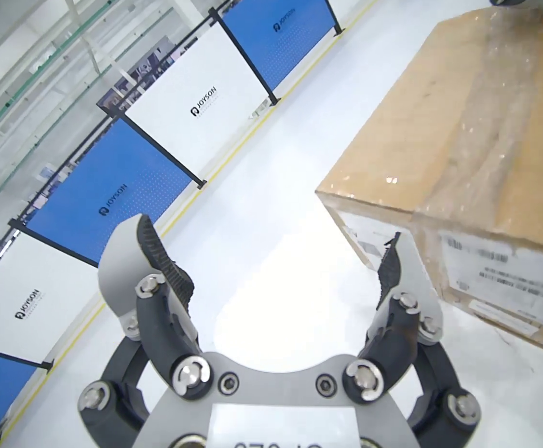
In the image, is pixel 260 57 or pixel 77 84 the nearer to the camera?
pixel 260 57

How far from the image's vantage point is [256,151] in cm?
248.7

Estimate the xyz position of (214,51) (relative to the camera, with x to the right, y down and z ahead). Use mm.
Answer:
(-614, -1867, 2426)

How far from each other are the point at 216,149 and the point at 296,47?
165.5cm

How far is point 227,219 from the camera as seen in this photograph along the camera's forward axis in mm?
1970

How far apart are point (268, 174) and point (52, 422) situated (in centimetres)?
283.4

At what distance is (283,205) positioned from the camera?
1608mm

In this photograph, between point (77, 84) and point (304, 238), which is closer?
point (304, 238)

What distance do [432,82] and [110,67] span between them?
7.082 m

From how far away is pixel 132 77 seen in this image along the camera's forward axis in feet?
17.132

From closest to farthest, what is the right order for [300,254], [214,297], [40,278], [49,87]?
[300,254] → [214,297] → [40,278] → [49,87]

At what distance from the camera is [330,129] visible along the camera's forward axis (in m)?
1.843

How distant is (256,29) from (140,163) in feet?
6.563

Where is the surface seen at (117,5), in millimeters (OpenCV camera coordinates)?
(-3562, -5066, 4898)

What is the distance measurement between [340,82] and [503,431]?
266.6cm

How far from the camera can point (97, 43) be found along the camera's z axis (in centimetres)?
499.1

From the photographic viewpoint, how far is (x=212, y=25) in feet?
7.663

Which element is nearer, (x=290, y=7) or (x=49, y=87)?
(x=290, y=7)

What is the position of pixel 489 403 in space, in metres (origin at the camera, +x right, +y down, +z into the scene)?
(0.190, 0.156, 0.179)

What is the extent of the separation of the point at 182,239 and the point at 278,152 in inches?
49.55

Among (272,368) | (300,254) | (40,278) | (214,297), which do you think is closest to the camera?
(272,368)

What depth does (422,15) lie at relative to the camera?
2053 mm

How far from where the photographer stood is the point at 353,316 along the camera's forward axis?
292 millimetres
